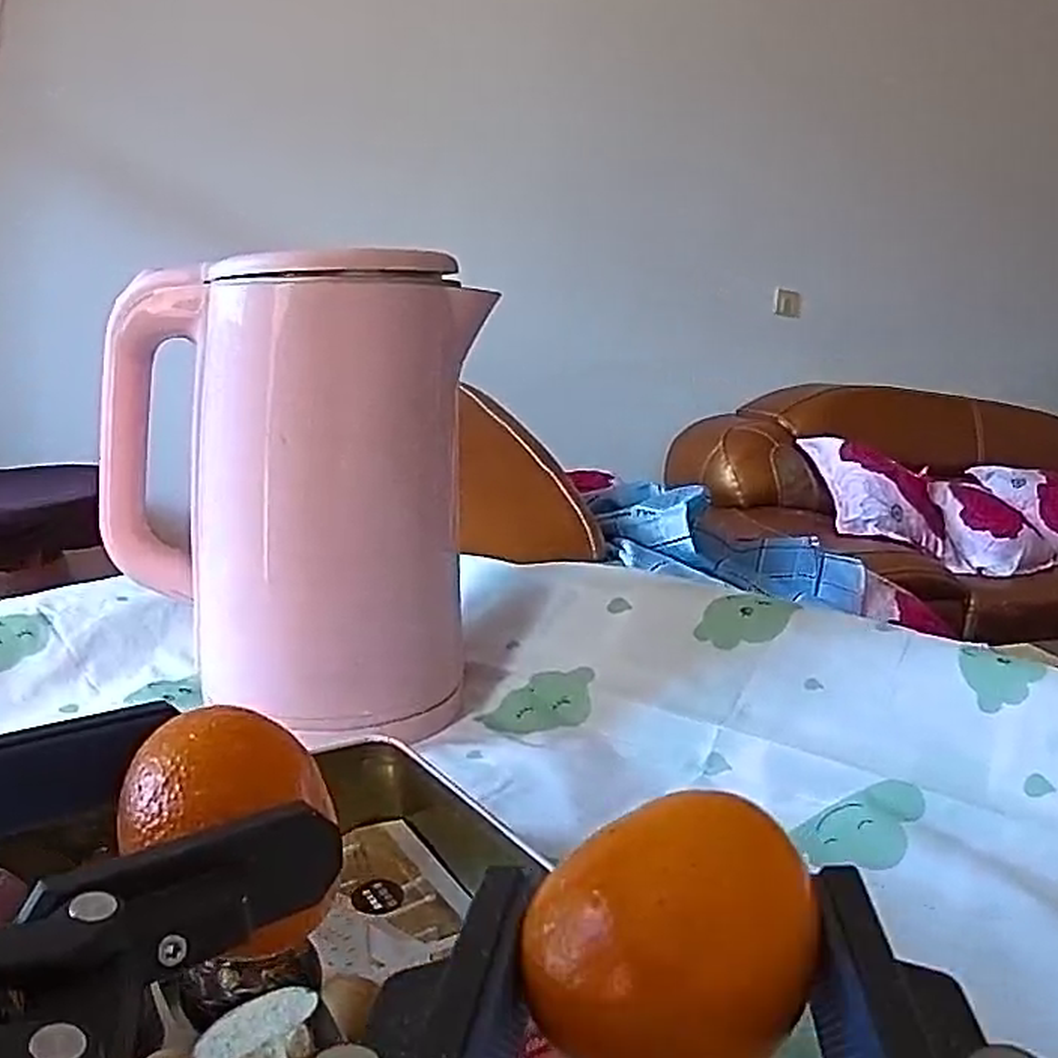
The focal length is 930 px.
<question>In this wrist photo, which way must the pink kettle be shifted sideways to sit at the horizontal centre?
A. left
B. right</question>
<answer>B</answer>
<question>Destination is the small orange @ column 672, row 937. Moving the pink kettle there: closer to the camera or farther from the camera?
A. farther
B. closer</question>
<answer>B</answer>
<question>Moving the pink kettle horizontally to reach the small orange @ column 672, row 937: right or left?
A. left
B. right</question>
<answer>B</answer>
<question>Tell me if the small orange @ column 672, row 937 is up or down from the pink kettle in this photo.
A. down
B. up</question>
<answer>A</answer>
